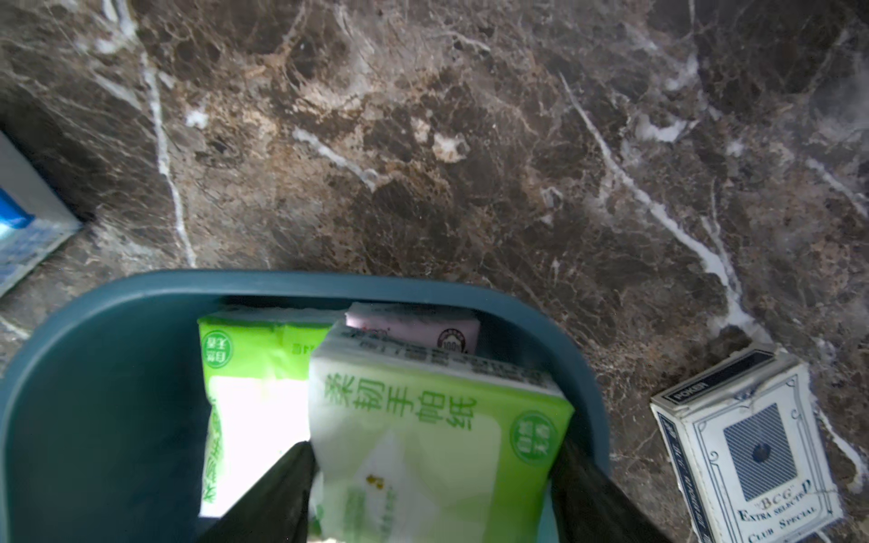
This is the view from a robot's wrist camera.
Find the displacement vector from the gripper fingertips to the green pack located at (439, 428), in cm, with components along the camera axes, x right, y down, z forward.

(0.2, -1.4, -1.5)

